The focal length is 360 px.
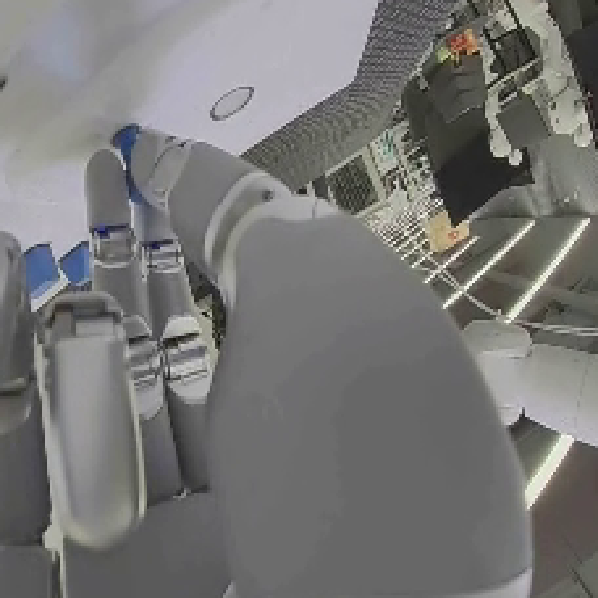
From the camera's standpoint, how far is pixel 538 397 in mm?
403

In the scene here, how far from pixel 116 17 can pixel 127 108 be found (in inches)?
1.61

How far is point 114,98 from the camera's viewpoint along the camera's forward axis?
8.8 centimetres

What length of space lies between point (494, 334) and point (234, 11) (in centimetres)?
46.2

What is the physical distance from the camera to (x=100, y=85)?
0.078 metres

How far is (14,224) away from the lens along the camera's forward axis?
109 mm

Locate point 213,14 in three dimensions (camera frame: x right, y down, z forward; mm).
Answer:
(-22, -63, 83)

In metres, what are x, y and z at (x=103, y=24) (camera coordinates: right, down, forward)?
(-0.041, -0.048, 0.059)

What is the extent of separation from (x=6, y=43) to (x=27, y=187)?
6.6 centimetres

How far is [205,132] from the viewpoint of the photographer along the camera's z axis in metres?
0.157

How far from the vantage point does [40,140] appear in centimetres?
7.9

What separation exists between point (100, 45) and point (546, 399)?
51.7 centimetres

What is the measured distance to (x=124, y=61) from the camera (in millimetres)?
76

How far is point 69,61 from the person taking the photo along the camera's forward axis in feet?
0.202

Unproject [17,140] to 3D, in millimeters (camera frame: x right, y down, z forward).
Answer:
(-75, -34, 72)

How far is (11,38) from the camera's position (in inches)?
1.73
